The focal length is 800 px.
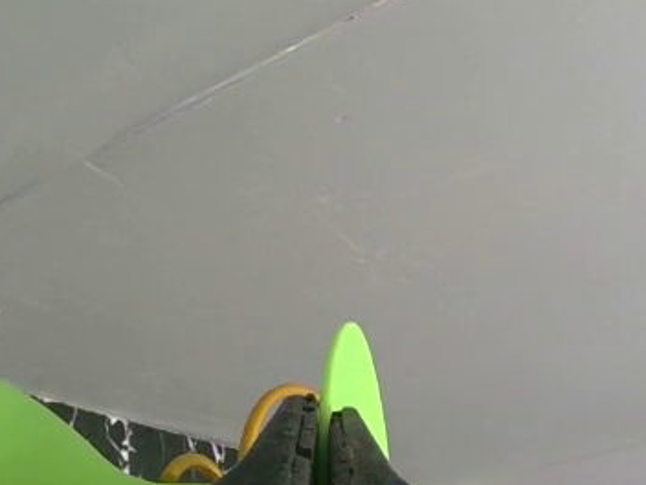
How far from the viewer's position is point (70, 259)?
0.432 metres

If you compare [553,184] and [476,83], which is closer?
[476,83]

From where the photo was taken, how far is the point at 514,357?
0.639m

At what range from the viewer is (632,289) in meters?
0.548

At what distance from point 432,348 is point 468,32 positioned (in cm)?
32.7

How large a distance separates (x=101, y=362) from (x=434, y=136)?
0.302 meters

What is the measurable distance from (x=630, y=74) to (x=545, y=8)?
0.064 meters

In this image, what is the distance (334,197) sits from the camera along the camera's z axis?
0.412 m

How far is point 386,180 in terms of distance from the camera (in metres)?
0.404

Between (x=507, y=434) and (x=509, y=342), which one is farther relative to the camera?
(x=507, y=434)

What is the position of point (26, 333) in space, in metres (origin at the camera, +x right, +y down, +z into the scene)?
(-0.187, 0.058, 0.500)

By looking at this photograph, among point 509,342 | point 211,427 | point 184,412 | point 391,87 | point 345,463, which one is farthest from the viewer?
point 211,427

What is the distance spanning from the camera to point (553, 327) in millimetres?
593

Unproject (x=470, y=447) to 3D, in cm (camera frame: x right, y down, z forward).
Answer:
(16.9, 23.3, 88.1)

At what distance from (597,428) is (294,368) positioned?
0.417 metres

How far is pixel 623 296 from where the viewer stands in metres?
0.555

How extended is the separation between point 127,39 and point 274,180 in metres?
0.109

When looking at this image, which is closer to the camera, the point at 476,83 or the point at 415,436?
the point at 476,83

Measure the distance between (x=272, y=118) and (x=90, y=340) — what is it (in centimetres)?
24.2

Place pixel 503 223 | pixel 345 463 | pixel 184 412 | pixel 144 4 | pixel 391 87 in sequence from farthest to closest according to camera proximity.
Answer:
pixel 184 412, pixel 503 223, pixel 391 87, pixel 144 4, pixel 345 463

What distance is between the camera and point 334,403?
0.452 ft

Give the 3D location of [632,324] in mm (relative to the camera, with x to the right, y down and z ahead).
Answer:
(238, 63, 602)

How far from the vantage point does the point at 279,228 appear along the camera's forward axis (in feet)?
1.417
